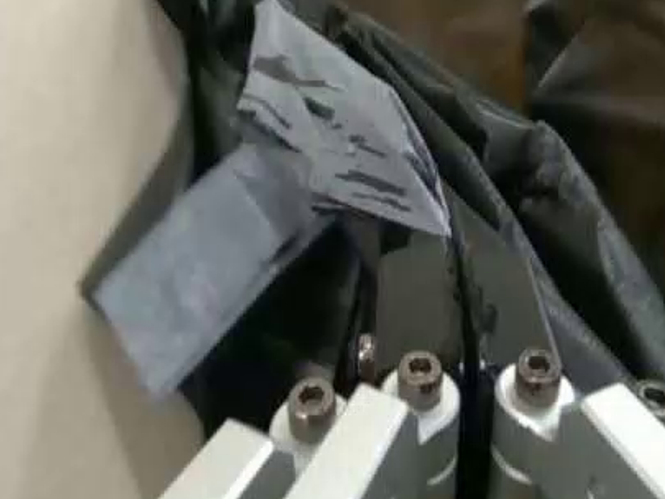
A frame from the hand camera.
### What depth does the camera see the spot at pixel (153, 286) at? Use cm. Reply in plain English.
The distance from the camera to the spot at pixel (153, 286) is 27.9 centimeters.

### 10 centimeters — is the spot at pixel (189, 107) closer than that to the camera?
Nope

### Distance of the spot at pixel (77, 191) relative to the spot at pixel (220, 228)? Use cm. Reply in plain English.
In the real scene, the spot at pixel (220, 228) and the spot at pixel (77, 191) are separated by 9.7 centimeters, point to point.

### Find the distance between the spot at pixel (220, 228) and the camera. Use cm. Reply in plain English.
The distance between the lens and the spot at pixel (220, 228) is 28.1 centimeters.

### Find the distance between the spot at pixel (204, 84) and the camera. Use cm. Reply in plain English.
The estimated depth of the spot at pixel (204, 84) from the camera is 32.5 centimeters.

### How far back from the lens is the spot at pixel (77, 191)? Use cm. Reply in plain English.
In this image, the depth of the spot at pixel (77, 191) is roughly 32.1 centimeters.

### Is the spot at pixel (7, 496) nearer than 20 centimeters to the camera or not?
Nope

